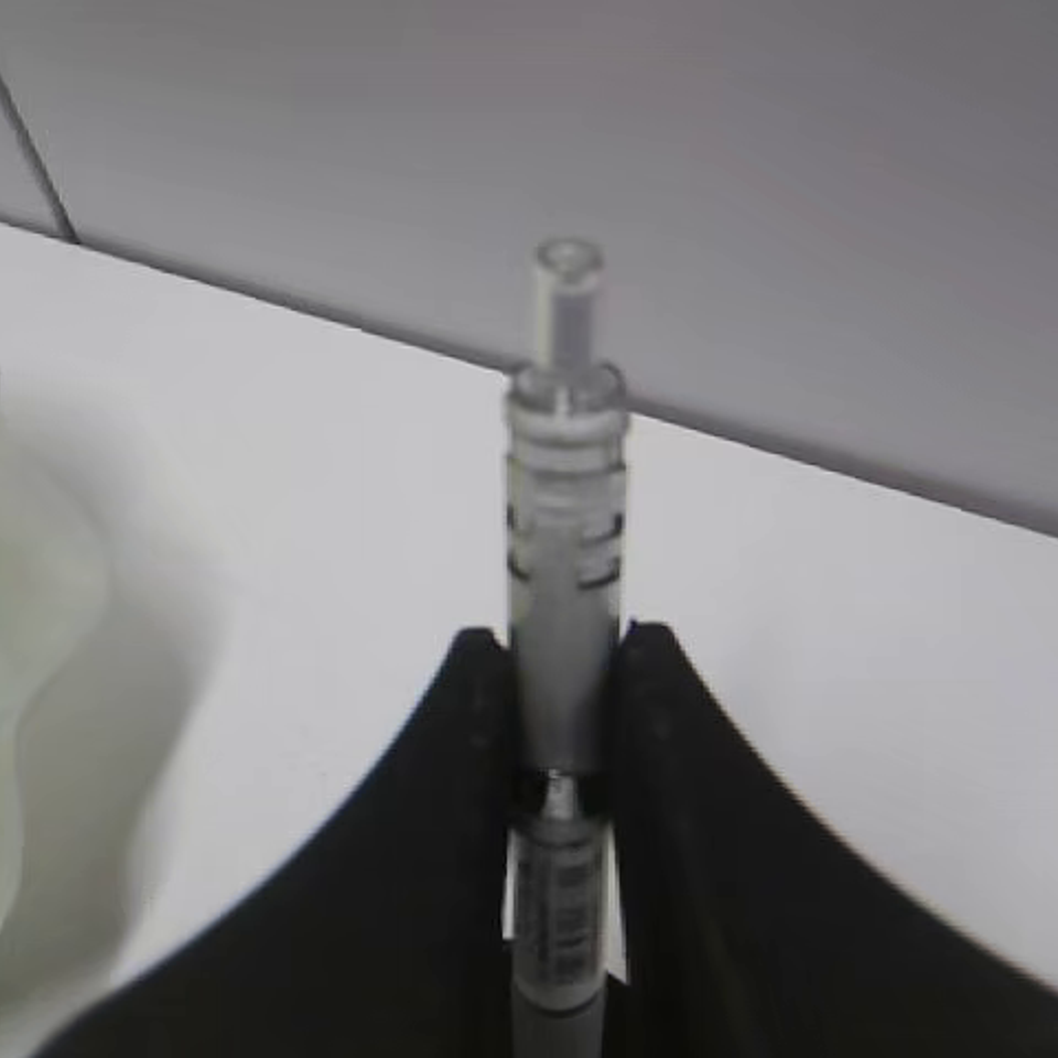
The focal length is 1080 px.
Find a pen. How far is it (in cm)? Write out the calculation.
Position in the image: (565, 406)
Endpoints: (512, 648), (613, 648)
Size in pixels = 613 - 512 = 101 px
Actual size ≈ 1.0 cm
Distance = focal length × actual size / size in pixels = 1080 × 1.0 / 101 = 10.7 cm
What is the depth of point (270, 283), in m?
0.350
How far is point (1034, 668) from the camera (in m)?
0.297
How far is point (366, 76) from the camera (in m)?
0.270
